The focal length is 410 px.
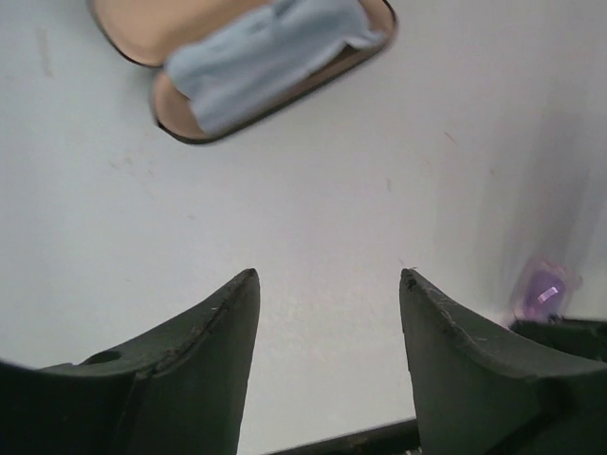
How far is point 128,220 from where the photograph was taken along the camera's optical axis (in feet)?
0.906

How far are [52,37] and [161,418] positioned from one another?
9.88 inches

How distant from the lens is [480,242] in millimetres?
370

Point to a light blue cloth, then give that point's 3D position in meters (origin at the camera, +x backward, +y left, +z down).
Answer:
(261, 53), at (-0.267, 0.027, -0.113)

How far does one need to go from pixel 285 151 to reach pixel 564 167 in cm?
28.0

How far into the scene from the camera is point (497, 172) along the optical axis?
1.168ft

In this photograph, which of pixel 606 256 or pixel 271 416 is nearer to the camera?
pixel 271 416

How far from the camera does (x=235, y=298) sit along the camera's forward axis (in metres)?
0.115

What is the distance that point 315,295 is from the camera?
1.090ft

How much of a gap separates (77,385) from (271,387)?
1.047ft

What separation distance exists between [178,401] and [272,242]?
0.237 metres

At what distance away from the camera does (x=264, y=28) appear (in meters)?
0.269

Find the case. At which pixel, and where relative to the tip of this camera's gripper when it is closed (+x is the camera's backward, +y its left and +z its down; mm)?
(171, 118), offset (-96, 87, -82)

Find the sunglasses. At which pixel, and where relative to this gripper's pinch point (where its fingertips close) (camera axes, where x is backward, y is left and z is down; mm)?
(543, 289), offset (-263, -245, 48)

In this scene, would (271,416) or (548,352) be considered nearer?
(548,352)

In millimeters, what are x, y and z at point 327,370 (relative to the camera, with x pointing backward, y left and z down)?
(-356, -22, 125)

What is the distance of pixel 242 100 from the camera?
0.808ft

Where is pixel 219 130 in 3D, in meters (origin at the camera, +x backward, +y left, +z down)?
(-0.242, 0.048, -0.057)

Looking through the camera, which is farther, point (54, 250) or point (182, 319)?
point (54, 250)

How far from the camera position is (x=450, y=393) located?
8.3 centimetres
